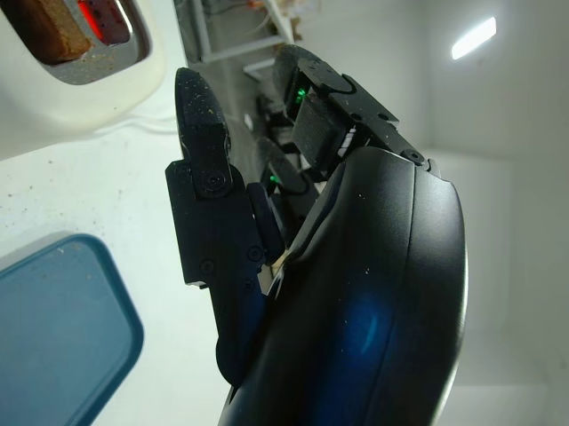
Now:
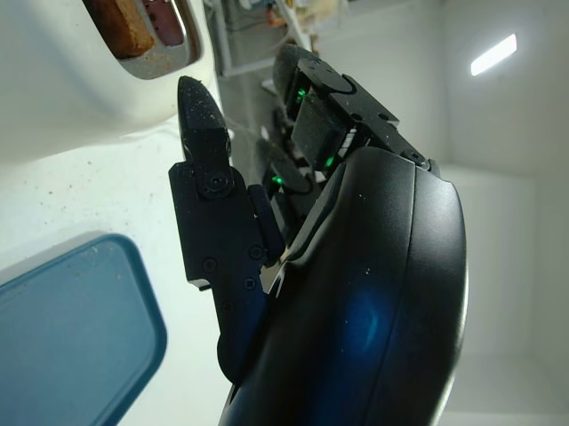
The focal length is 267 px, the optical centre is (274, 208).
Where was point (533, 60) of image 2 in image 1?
[512, 44]
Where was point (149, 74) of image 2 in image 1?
[87, 77]
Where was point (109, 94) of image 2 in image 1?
[38, 104]
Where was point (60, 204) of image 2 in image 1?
[20, 207]
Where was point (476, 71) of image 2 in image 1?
[456, 55]
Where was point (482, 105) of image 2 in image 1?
[462, 89]
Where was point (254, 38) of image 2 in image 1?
[234, 22]
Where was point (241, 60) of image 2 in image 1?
[221, 45]
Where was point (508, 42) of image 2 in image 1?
[488, 25]
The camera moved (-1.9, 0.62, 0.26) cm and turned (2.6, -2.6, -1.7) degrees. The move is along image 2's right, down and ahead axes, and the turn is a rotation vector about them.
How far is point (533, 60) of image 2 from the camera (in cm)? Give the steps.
Match in image 1: (512, 44)
Lens distortion: too large to triangulate
Depth by eye ≈ 238.5 cm
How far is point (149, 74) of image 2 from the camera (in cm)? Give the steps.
Match in image 1: (87, 77)
Lens distortion: small
Corrected for the turn = (87, 77) rotated by (-2.6, 2.6, 1.7) degrees = (112, 90)
Parallax in x = 112 - 149 = -37 px
Pixels from centre = 112 - 274 = -162 px
Depth = (focal length × move right - pixels from centre × move ahead) / parallax = (267 × (-1.9) - (-162) × 0.26) / (-37) = (-507.3 - (-42.12)) / (-37) = -465.18 / (-37) = 12.6 cm
